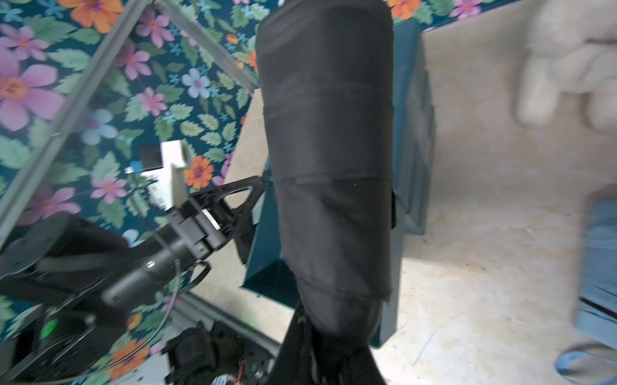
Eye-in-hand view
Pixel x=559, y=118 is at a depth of 32.6 centimetres.
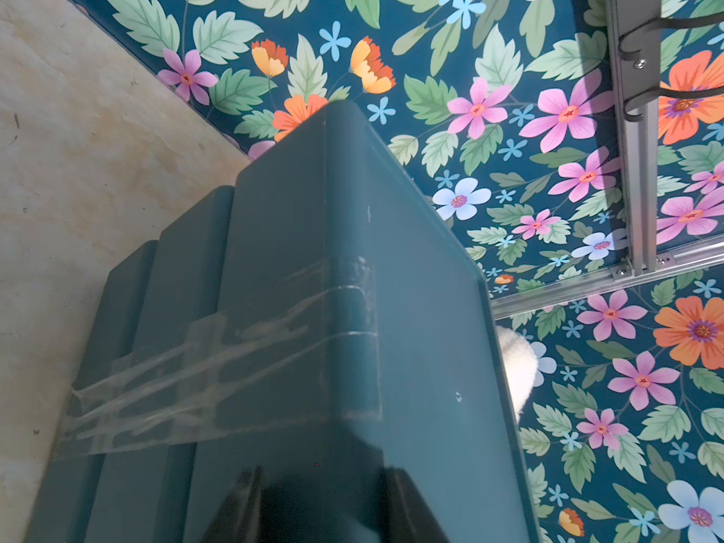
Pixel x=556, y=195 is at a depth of 57.9 centimetres.
